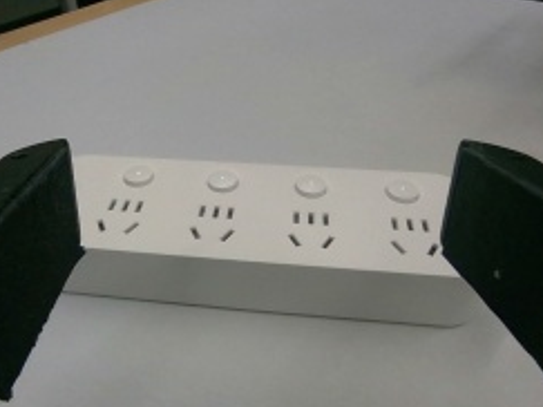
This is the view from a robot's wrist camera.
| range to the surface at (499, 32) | 0.49 meters |
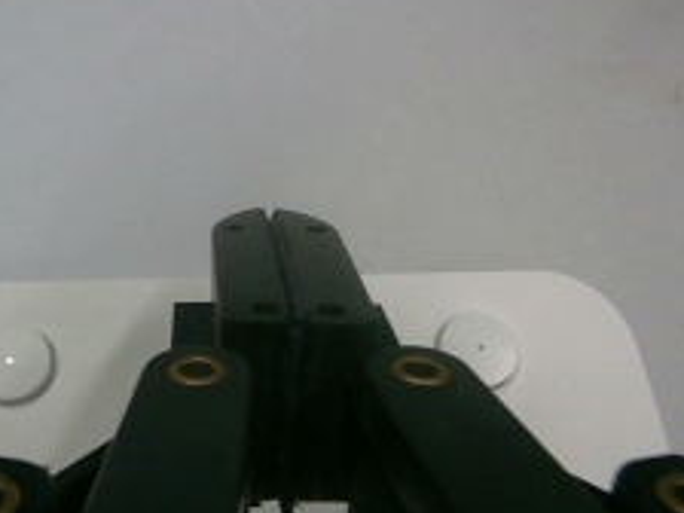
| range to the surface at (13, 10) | 0.19 meters |
